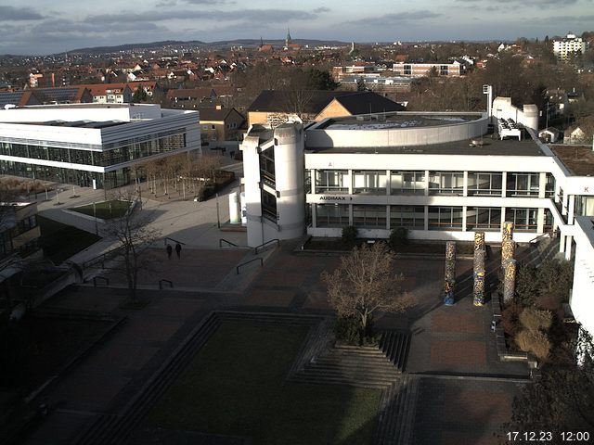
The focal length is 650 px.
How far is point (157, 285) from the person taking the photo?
111ft

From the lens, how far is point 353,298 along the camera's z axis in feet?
88.8

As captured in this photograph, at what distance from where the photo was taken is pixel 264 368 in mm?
24766

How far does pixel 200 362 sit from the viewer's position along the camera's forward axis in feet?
83.4

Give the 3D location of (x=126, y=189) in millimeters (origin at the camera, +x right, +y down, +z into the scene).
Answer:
(-15381, -2976, 58844)

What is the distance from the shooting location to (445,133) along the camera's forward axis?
43281mm

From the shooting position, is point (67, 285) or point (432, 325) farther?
point (67, 285)

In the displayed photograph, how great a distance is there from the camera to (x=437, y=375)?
77.7 feet

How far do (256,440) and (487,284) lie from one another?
16.1 meters

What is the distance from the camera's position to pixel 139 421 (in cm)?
2177

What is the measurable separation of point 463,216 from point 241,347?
18.1 metres

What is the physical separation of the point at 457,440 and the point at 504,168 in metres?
21.4

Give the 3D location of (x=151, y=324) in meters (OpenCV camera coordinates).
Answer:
(-6.46, 4.52, 28.97)

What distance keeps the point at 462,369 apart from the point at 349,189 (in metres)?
17.7

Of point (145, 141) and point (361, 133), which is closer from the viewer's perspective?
point (361, 133)

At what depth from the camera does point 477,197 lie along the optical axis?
3809 centimetres

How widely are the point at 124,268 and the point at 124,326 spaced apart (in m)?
7.63

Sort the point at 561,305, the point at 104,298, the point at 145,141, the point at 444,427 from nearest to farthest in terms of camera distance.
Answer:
1. the point at 444,427
2. the point at 561,305
3. the point at 104,298
4. the point at 145,141

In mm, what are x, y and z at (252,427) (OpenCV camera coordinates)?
(-1423, 6636, 21031)

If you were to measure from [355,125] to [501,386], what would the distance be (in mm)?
27304

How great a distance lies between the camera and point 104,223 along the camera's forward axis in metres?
46.5

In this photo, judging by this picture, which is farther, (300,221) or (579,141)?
(579,141)

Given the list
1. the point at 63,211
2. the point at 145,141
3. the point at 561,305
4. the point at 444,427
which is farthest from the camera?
the point at 145,141
